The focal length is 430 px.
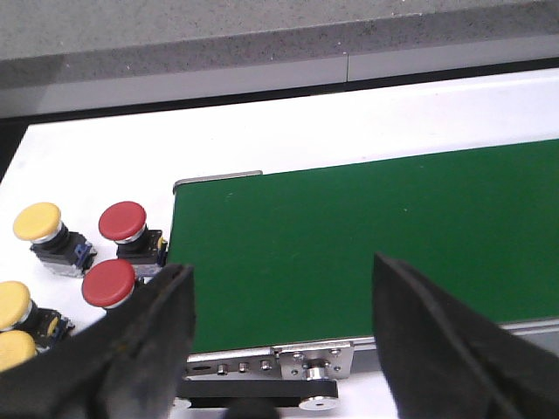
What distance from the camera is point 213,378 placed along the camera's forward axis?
28.4 cm

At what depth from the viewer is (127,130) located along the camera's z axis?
1.752 ft

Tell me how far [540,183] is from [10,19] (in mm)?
617

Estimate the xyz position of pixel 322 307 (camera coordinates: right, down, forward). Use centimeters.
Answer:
(2.9, 7.9, 29.4)

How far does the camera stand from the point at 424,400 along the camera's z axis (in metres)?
0.084

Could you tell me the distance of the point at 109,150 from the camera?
1.687 feet

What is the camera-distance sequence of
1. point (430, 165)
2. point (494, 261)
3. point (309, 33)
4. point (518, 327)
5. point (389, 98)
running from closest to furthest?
point (518, 327) → point (494, 261) → point (430, 165) → point (309, 33) → point (389, 98)

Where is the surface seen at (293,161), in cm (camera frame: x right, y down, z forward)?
(1.5, -3.3, 47.5)

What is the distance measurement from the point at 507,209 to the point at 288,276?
17.5 centimetres

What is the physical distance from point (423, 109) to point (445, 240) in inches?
9.28

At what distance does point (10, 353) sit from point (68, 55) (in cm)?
33.3

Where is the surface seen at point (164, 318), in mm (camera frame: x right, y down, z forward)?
(-24, 27, 91)

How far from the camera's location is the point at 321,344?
0.917ft

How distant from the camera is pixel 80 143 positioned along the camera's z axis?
527mm

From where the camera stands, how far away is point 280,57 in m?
0.499

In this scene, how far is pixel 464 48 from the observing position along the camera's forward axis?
0.509m

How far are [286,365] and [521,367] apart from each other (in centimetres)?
24.1

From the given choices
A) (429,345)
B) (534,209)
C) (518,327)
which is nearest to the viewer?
(429,345)

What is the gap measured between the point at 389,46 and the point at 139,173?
12.55 inches

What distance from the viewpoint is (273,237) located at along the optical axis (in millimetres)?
334

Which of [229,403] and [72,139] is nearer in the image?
[229,403]

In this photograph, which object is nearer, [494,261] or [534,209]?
[494,261]

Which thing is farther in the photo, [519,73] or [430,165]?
[519,73]
